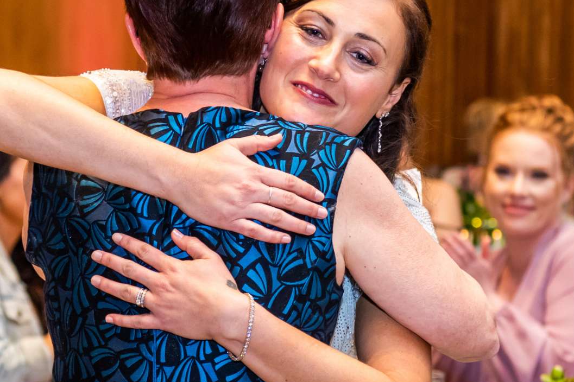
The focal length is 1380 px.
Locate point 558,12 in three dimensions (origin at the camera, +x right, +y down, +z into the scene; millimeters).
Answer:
(1618, -1067, 8404)

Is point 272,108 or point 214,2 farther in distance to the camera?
point 272,108

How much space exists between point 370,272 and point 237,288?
0.17 metres

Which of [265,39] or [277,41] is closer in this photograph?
[265,39]

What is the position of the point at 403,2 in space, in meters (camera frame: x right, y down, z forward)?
(0.17, -0.28, 2.04)

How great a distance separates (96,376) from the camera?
1538 mm

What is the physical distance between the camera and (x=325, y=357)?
1520mm

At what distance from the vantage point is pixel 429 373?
1.70 metres

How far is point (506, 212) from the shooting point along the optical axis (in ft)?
13.5

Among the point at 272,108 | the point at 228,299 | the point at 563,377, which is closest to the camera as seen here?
the point at 228,299

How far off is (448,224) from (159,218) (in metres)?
4.50

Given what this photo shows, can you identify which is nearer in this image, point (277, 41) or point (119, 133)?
point (119, 133)

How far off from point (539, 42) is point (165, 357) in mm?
7060

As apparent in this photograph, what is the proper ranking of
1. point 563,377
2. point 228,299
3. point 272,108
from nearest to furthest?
point 228,299 → point 272,108 → point 563,377

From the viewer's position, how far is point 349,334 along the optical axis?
5.73ft

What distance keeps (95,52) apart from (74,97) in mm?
4833

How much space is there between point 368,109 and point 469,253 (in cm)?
197

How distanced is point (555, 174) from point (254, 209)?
112 inches

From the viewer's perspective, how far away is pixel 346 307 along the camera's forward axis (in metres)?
1.74

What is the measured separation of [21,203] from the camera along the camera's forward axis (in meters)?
4.00

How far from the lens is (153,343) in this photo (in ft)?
4.95

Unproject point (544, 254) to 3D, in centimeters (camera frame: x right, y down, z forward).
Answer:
(74, 19, 407)

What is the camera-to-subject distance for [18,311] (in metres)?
3.89
